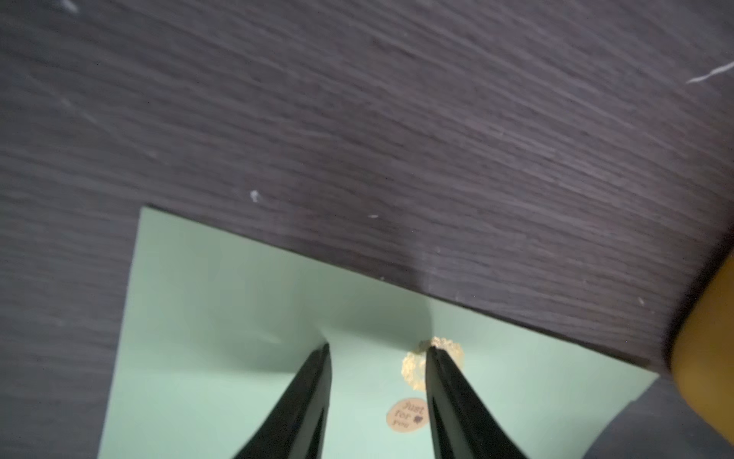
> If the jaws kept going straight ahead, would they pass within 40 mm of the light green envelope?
Nope.
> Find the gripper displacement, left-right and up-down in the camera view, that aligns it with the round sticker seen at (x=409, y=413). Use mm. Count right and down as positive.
[16, 30]
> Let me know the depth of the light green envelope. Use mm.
85
